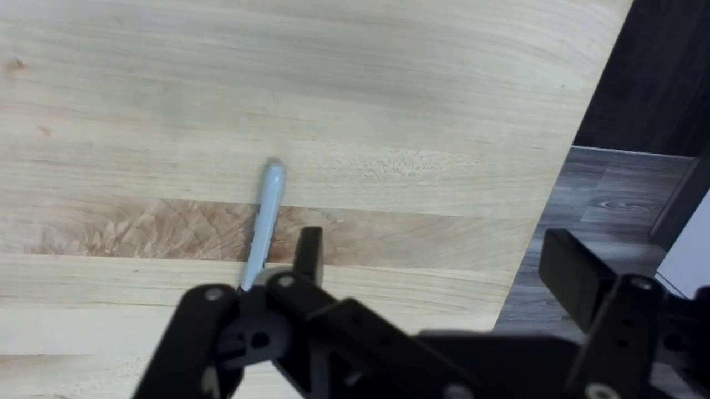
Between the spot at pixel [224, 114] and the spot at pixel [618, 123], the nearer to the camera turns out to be the spot at pixel [224, 114].
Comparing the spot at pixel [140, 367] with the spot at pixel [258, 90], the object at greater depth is the spot at pixel [140, 367].
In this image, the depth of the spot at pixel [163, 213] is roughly twenty-three centimetres.
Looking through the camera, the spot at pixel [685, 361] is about eleven centimetres away.
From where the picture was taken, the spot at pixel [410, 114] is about twenty-two centimetres away.
